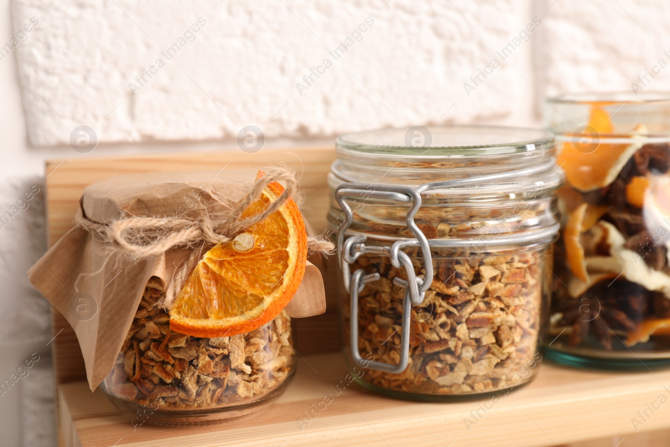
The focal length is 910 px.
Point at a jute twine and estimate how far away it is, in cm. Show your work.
Position in the image: (193, 230)
Edges: (78, 226), (330, 242)
Apparent size = √((330 − 78)² + (242 − 226)²) = 253 px
True size ≈ 9.3 cm
Depth = focal length × true size / apparent size = 910 × 9.3 / 253 = 33.5 cm
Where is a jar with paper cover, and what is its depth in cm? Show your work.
Position in the image: (186, 292)
Edges: (32, 280), (321, 292)
Apparent size = √((321 − 32)² + (292 − 280)²) = 289 px
True size ≈ 10.9 cm
Depth = focal length × true size / apparent size = 910 × 10.9 / 289 = 34.3 cm
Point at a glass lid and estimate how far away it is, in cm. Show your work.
Position in the image: (446, 140)
Edges: (336, 142), (552, 140)
Apparent size = √((552 − 336)² + (142 − 140)²) = 216 px
True size ≈ 9.4 cm
Depth = focal length × true size / apparent size = 910 × 9.4 / 216 = 39.6 cm
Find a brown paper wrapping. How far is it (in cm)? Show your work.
Position in the image: (124, 276)
Edges: (50, 300), (255, 175)
Apparent size = √((255 − 50)² + (300 − 175)²) = 240 px
True size ≈ 9.0 cm
Depth = focal length × true size / apparent size = 910 × 9.0 / 240 = 34.1 cm
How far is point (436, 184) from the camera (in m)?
0.356
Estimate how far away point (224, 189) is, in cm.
34.2
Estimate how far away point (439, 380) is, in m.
0.371
